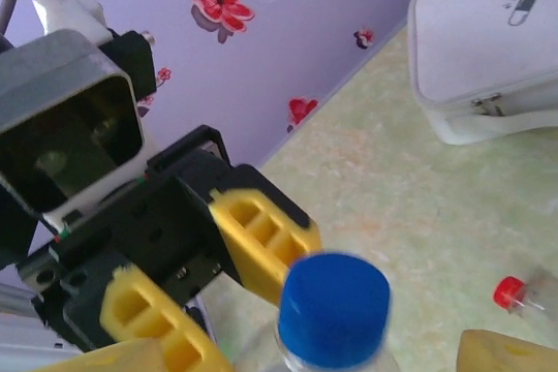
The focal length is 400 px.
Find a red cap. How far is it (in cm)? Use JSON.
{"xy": [507, 292], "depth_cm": 35.8}
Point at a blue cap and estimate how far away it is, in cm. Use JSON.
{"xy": [335, 296], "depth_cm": 10.5}
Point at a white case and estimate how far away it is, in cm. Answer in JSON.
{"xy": [519, 37], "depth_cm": 42.0}
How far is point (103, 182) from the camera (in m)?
0.158
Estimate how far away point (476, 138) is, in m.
0.486
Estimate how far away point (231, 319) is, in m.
0.591
